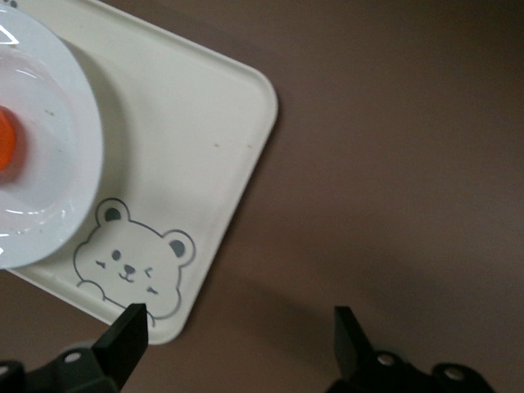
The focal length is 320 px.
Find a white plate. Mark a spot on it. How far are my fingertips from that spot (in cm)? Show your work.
Where the fingertips would meet: pixel (243, 313), depth ≈ 16.4 cm
White plate: pixel (50, 180), depth ≈ 30.5 cm
Ahead = object depth - fingertip depth = 30.5 - 16.4 = 14.1 cm
Right of the fingertips ≈ -19.6 cm
Down from the fingertips ≈ -7.6 cm
Distance = √(ahead² + right² + down²) = √(14.1² + (-19.6)² + (-7.6)²) = 25.3 cm
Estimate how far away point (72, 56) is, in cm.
27.1
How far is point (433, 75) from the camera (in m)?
0.25
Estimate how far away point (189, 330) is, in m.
0.30
